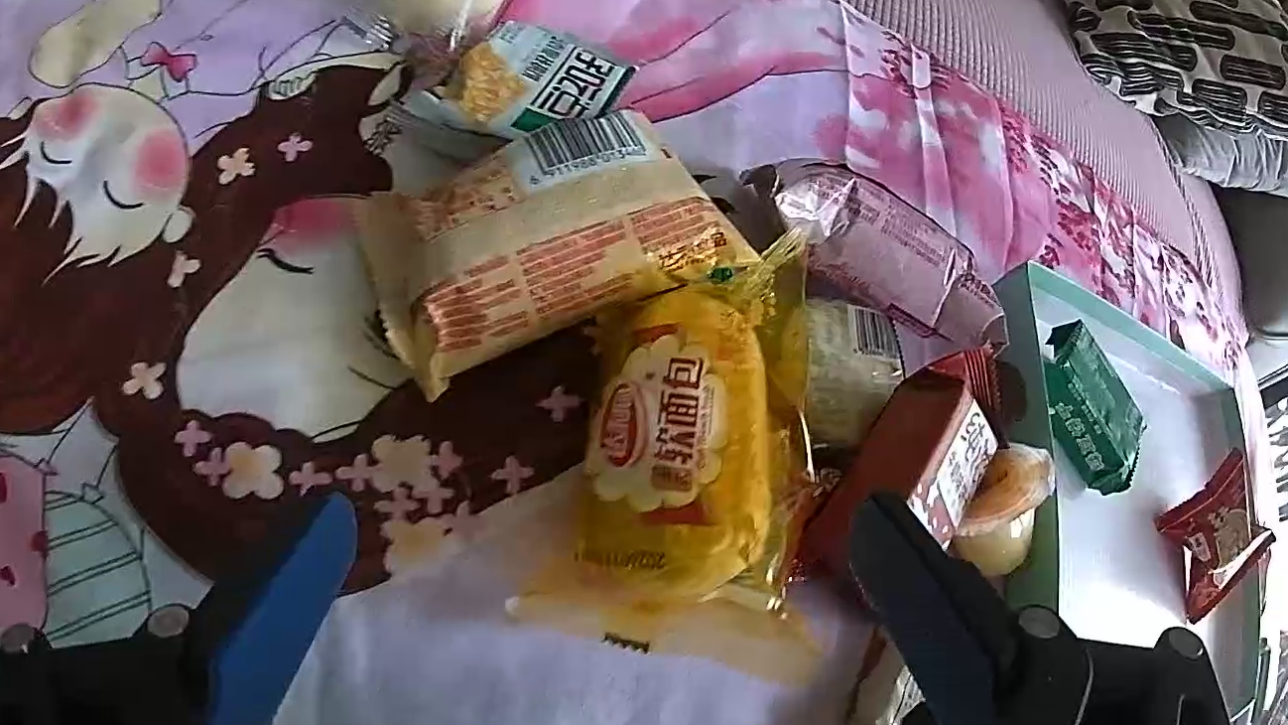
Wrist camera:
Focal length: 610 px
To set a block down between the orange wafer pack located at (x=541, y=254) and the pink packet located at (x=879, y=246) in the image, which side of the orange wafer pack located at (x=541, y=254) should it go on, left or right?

right

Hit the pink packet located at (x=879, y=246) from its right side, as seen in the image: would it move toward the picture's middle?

yes

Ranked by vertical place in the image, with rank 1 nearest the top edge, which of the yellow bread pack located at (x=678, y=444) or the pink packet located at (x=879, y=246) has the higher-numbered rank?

the yellow bread pack

